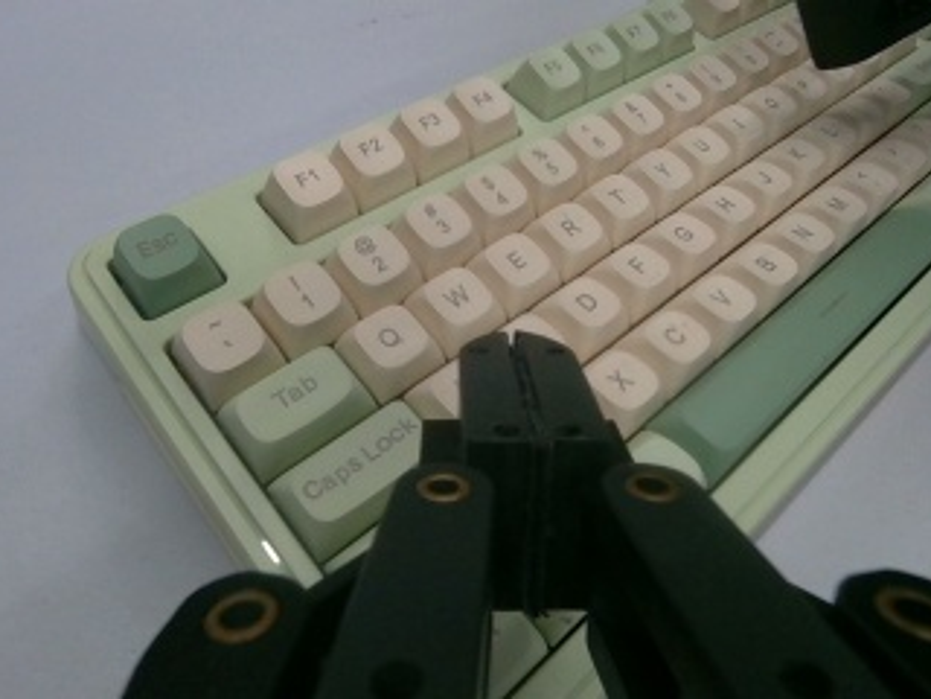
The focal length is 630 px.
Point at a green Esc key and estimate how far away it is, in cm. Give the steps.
Location: (164, 269)
Edge pixels: (119, 284), (200, 244)
Size in the image = √((200 - 119)² + (284 - 244)²) = 90 px
Real size ≈ 2.0 cm
Distance = focal length · real size / size in the image = 630 · 2.0 / 90 = 14.0 cm
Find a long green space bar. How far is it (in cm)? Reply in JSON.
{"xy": [720, 415], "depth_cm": 13.5}
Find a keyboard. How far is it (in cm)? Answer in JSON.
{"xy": [714, 211], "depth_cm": 16.8}
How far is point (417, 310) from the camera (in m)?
0.142
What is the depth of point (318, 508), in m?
0.114
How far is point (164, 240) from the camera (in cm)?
13.6
